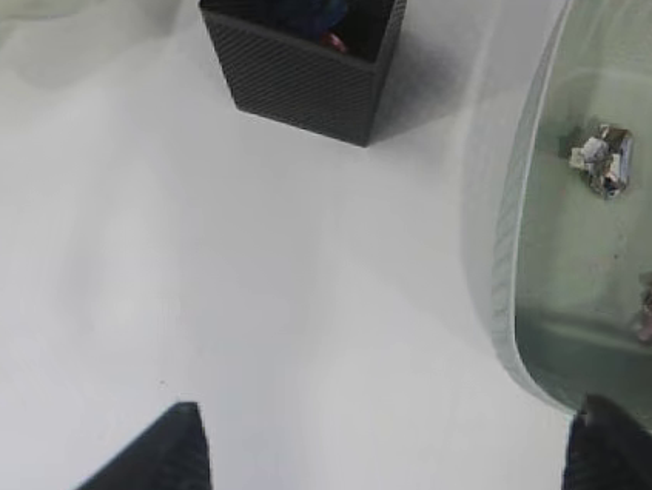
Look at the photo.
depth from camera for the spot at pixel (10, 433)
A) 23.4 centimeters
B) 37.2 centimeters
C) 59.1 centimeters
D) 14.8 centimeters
B

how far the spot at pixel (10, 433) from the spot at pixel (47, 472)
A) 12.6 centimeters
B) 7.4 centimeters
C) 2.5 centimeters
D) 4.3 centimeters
C

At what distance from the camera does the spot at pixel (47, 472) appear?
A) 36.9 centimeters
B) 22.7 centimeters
A

